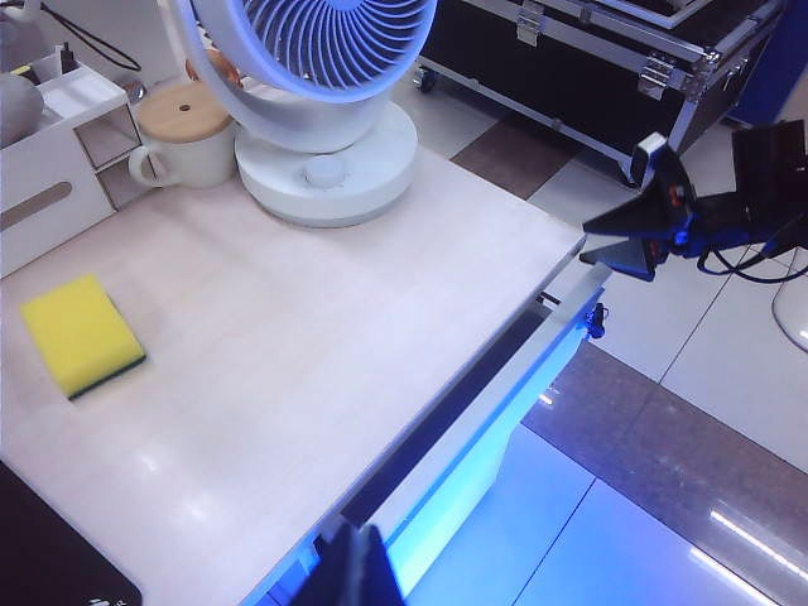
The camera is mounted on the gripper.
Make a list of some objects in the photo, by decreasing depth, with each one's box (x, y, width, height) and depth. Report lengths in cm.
1. black flight case: [415, 0, 370, 178]; 164.9 cm
2. white mug: [129, 121, 107, 67]; 62.8 cm
3. white fan: [172, 0, 265, 226]; 61.4 cm
4. white desk organizer: [0, 56, 145, 220]; 56.7 cm
5. gray round object: [0, 73, 44, 75]; 49.9 cm
6. yellow sponge: [20, 274, 125, 125]; 49.7 cm

